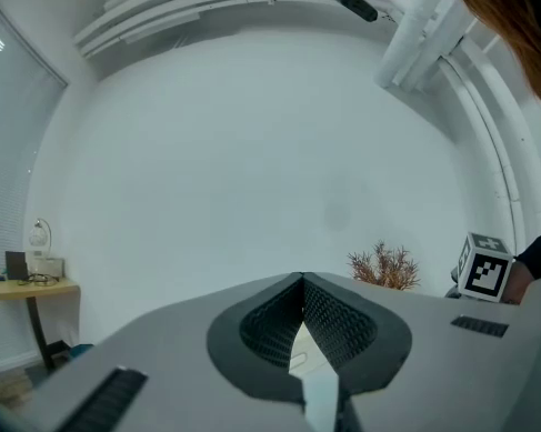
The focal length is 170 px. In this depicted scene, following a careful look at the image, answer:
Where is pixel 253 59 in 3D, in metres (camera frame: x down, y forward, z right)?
(-1.069, 0.878, -0.161)

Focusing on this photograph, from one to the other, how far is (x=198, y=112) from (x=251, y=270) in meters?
0.895

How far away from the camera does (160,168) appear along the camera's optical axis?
0.819m

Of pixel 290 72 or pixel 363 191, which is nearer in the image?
pixel 363 191

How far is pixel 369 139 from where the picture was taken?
2.365ft

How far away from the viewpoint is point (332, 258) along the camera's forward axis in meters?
0.671

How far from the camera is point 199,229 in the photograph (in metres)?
0.751

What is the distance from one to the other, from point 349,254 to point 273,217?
1.192ft

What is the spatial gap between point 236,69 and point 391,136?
108.3 centimetres

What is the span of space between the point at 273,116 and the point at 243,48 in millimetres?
775

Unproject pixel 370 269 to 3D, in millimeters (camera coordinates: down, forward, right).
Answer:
(187, 489, 322)

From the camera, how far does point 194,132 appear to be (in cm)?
82.6

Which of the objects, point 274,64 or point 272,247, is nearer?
point 272,247

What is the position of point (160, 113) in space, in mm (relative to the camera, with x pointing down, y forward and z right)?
(-617, 882, -729)

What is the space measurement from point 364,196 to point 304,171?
304mm

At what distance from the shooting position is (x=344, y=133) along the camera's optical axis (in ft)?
2.422

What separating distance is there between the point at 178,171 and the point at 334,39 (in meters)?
1.557

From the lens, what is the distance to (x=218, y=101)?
0.843 m

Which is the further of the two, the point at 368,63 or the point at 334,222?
the point at 368,63

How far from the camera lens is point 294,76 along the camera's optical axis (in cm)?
82.3

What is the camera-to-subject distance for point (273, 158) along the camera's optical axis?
757mm
